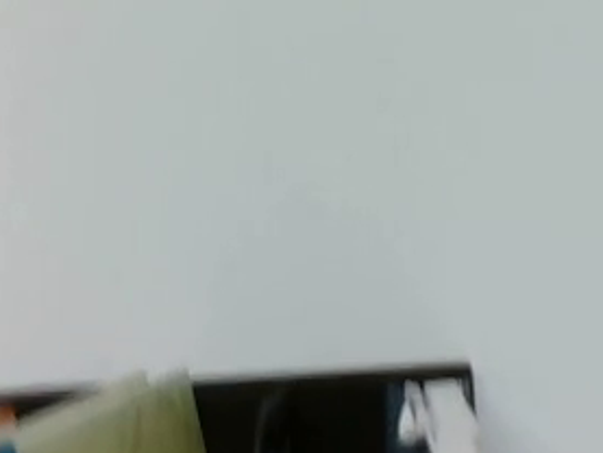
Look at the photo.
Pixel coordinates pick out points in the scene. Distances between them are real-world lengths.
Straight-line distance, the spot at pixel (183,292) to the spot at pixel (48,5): 16 centimetres.
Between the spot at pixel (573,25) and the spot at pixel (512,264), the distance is 11 centimetres.
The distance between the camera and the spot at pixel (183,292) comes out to 64 centimetres.
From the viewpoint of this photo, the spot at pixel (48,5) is 65 centimetres away.
